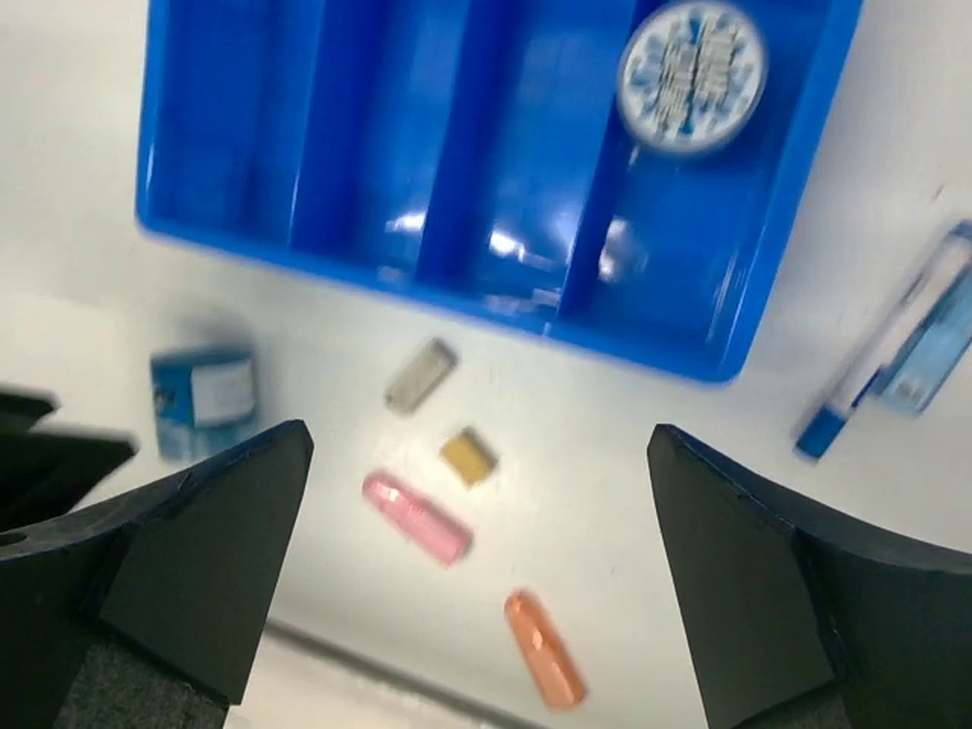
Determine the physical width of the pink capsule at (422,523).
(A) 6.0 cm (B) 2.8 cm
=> (B)
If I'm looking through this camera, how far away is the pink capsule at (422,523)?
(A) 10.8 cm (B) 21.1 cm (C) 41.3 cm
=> (C)
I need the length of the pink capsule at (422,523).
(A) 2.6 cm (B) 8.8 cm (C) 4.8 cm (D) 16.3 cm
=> (B)
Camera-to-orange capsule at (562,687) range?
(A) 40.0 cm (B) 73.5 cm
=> (A)
